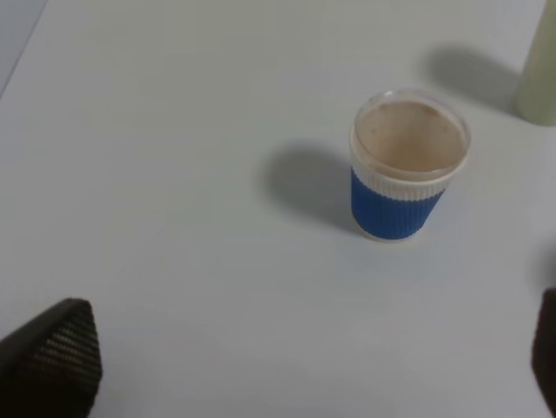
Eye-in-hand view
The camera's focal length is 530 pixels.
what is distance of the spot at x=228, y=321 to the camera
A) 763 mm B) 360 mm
B
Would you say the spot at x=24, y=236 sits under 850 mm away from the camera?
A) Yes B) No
A
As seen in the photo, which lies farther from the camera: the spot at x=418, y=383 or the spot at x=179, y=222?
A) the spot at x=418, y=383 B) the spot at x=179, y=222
B
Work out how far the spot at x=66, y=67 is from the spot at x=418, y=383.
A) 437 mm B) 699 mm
A
